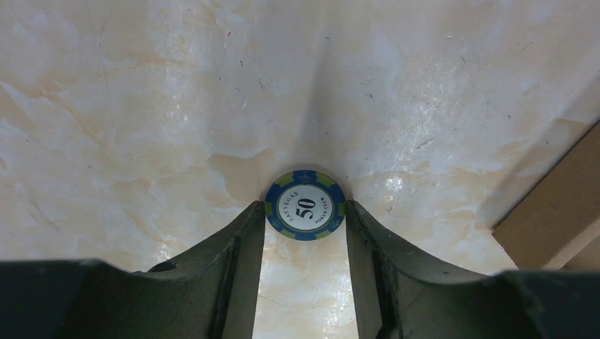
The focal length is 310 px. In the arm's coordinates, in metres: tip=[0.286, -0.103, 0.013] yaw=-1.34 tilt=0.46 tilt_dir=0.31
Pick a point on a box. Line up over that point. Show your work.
Box: pixel (560, 212)
Going straight down, the gripper lands at: (305, 209)
Gap right in the picture ≈ 0.108 m
Gap up in the picture ≈ 0.012 m
Picture right, in the arm's axes = (cos(yaw), sin(yaw)) = (cos(-1.34), sin(-1.34)) = (0.229, -0.973)
Picture up, in the arm's axes = (-sin(yaw), cos(yaw)) = (0.973, 0.229)
Move = gap right * picture right + gap up * picture up = 0.108 * (0.229, -0.973) + 0.012 * (0.973, 0.229) = (0.036, -0.102) m
Target = tip + move = (0.286, -0.103) + (0.036, -0.102) = (0.322, -0.205) m
Distance to move = sqrt(0.036^2 + (-0.102)^2) = 0.108 m
Lined up before the move (within 0.02 m)? 0.108 >= 0.02, so no
